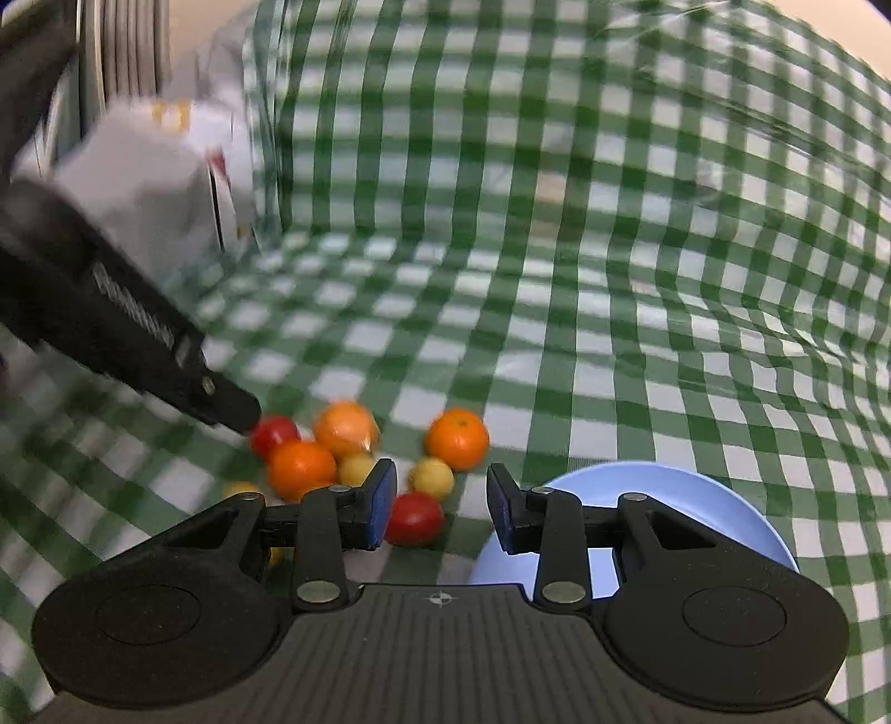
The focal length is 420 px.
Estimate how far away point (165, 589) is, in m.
0.05
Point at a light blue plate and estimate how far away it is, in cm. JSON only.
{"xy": [691, 493], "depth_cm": 19.9}
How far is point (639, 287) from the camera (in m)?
0.39
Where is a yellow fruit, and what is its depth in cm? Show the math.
Pixel: (431, 478)
Endpoints: (413, 468), (453, 486)
Size in pixels = sqrt((453 - 413)^2 + (486 - 468)^2) = 44 px
Actual size ≈ 2.4 cm
Distance = focal length * actual size / size in pixels = 420 * 2.4 / 44 = 22.9 cm
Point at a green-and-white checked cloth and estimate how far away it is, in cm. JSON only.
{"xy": [611, 230], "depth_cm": 42.4}
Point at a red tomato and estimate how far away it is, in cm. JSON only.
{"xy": [416, 519], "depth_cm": 18.8}
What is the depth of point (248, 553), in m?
0.07
